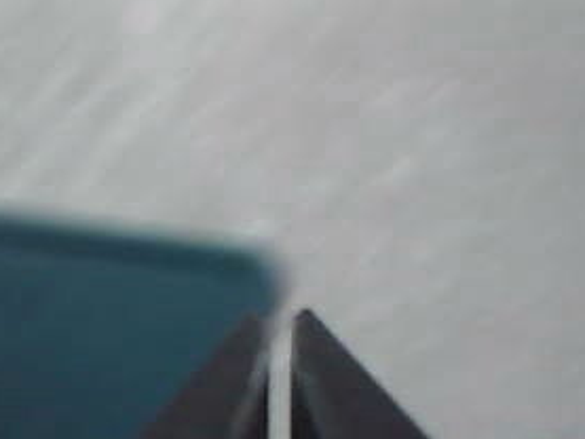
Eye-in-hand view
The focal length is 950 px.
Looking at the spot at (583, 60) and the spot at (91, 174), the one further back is the spot at (583, 60).
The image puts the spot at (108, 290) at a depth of 0.43 m.
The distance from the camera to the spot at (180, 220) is 0.47 m.
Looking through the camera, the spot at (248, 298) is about 0.42 m away.
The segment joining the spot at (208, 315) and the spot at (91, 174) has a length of 0.13 m.
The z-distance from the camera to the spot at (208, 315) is 0.42 m.
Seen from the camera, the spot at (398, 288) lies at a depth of 0.43 m.
